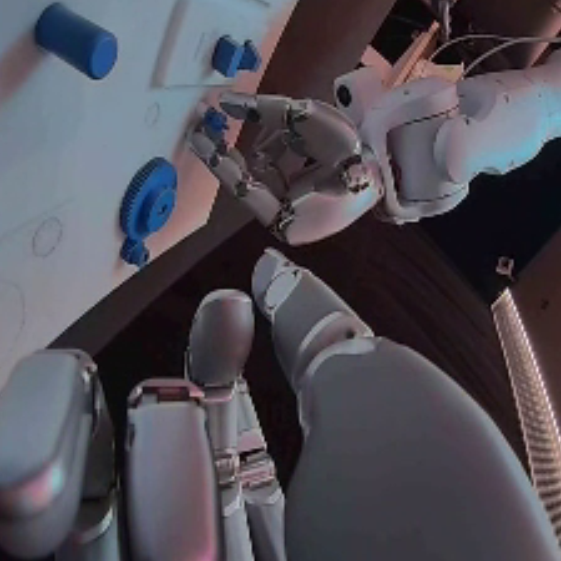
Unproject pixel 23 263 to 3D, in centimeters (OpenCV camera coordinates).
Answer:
(-16.3, -1.9, 18.4)

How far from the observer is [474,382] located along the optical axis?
1.621m

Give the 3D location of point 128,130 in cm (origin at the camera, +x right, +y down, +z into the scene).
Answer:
(-10.6, -8.9, 22.4)

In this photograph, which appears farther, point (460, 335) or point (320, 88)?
point (460, 335)

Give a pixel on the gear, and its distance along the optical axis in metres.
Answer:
(148, 200), 0.271 metres

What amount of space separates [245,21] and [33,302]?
9.28 inches

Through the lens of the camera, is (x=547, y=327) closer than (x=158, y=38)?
No

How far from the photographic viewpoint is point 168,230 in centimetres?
36.4

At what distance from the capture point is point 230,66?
25.2 centimetres

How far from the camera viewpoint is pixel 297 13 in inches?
13.45

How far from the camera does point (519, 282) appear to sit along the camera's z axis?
2.589m

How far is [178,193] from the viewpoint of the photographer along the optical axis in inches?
13.50

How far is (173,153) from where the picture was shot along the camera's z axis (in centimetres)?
29.4

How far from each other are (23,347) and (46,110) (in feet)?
0.479

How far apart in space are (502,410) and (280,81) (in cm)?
199.9

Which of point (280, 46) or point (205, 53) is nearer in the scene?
point (205, 53)

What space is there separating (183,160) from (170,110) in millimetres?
64

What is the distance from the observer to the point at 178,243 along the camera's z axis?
42.7 centimetres
